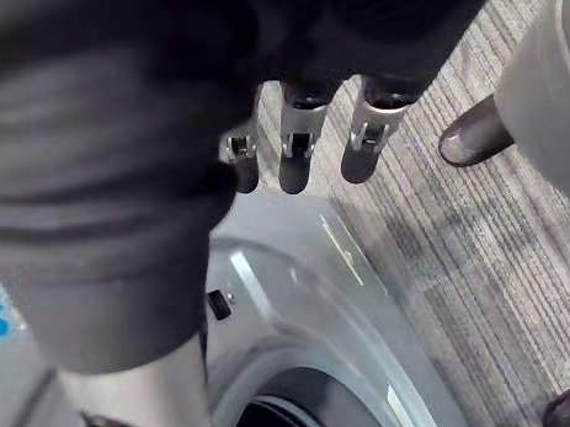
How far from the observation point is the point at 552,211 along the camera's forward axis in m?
0.521

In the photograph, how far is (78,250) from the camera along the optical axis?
5.0cm

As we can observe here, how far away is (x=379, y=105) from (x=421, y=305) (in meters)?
0.515

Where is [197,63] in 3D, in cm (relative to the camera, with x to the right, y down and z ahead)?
(-1.2, -2.0, 5.0)

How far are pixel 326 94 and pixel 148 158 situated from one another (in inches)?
4.04

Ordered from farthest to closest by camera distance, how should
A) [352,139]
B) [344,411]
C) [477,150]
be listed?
[477,150], [344,411], [352,139]

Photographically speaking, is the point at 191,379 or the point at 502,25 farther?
the point at 502,25

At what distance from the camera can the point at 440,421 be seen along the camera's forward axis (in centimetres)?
45.4

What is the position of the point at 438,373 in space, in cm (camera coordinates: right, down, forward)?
(23.0, 24.2, 57.6)

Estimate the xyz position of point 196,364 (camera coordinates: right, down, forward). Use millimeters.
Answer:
(-17, 29, 70)

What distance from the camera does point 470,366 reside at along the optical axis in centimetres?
56.2

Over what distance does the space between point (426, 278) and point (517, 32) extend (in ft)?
1.166

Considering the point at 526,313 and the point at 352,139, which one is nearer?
the point at 352,139

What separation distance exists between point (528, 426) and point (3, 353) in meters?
0.658

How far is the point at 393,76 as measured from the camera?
99mm

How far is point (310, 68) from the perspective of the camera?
0.083m

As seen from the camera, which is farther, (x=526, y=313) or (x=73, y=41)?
(x=526, y=313)

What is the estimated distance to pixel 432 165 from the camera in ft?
1.848

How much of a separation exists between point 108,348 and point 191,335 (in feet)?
0.047

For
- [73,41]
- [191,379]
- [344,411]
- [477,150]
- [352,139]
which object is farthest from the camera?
[477,150]

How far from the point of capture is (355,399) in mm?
332

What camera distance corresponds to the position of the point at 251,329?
25.0cm

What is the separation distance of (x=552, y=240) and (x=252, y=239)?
43.5 centimetres
